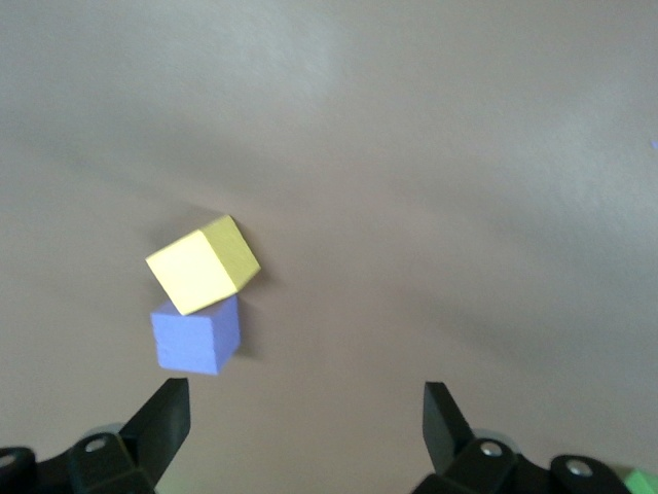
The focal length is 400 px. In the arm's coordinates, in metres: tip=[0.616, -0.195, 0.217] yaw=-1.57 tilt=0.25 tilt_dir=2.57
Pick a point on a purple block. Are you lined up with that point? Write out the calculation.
Purple block: at (197, 342)
Going straight down, the gripper lands at: (353, 248)
Gap right in the picture ≈ -0.137 m
Gap up in the picture ≈ -0.076 m
Picture right, in the arm's axes = (cos(yaw), sin(yaw)) = (cos(-1.57), sin(-1.57)) = (0.001, -1.000)
Picture up, in the arm's axes = (-sin(yaw), cos(yaw)) = (1.000, 0.001)
Move = gap right × picture right + gap up × picture up = -0.137 × (0.001, -1.000) + (-0.076) × (1.000, 0.001) = (-0.076, 0.137) m
Goal = tip + move = (0.616, -0.195) + (-0.076, 0.137) = (0.540, -0.058) m
Length of the move = √((-0.076)² + 0.137²) = 0.157 m
Lined up (within 0.02 m)? 0.157 ≥ 0.02, so no
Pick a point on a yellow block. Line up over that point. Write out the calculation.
Yellow block: at (207, 267)
Going straight down, the gripper lands at: (353, 248)
Gap right in the picture ≈ -0.120 m
Gap up in the picture ≈ -0.003 m
Picture right, in the arm's axes = (cos(yaw), sin(yaw)) = (cos(-1.57), sin(-1.57)) = (0.001, -1.000)
Picture up, in the arm's axes = (-sin(yaw), cos(yaw)) = (1.000, 0.001)
Move = gap right × picture right + gap up × picture up = -0.120 × (0.001, -1.000) + (-0.003) × (1.000, 0.001) = (-0.003, 0.120) m
Goal = tip + move = (0.616, -0.195) + (-0.003, 0.120) = (0.613, -0.075) m
Length of the move = √((-0.003)² + 0.120²) = 0.120 m
Lined up to begin with (within 0.02 m)? 0.120 ≥ 0.02, so no
